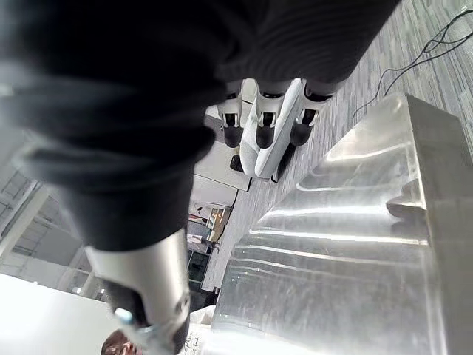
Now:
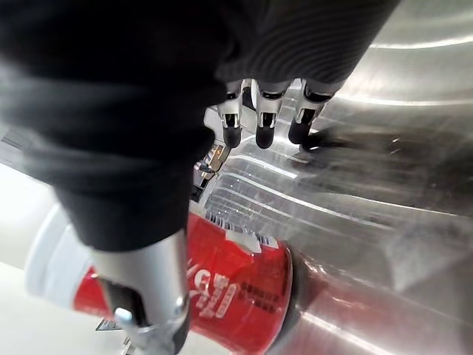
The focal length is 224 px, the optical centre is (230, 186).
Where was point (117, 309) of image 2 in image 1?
on the gripper
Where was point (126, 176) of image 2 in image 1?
on the gripper
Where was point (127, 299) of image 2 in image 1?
on the gripper
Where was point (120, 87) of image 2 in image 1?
on the gripper
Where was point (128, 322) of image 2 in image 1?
on the gripper
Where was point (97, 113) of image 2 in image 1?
on the gripper
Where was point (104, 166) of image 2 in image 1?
on the gripper
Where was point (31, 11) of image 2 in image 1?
on the gripper
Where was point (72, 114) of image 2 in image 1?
on the gripper
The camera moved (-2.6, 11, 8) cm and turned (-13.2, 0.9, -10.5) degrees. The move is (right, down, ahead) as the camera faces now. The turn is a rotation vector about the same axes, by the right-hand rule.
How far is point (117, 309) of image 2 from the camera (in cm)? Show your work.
In image 1: it moves with the camera, so can't triangulate
Depth ≈ 7.1 cm
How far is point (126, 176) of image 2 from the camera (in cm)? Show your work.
In image 1: it moves with the camera, so can't triangulate
Depth ≈ 5.3 cm
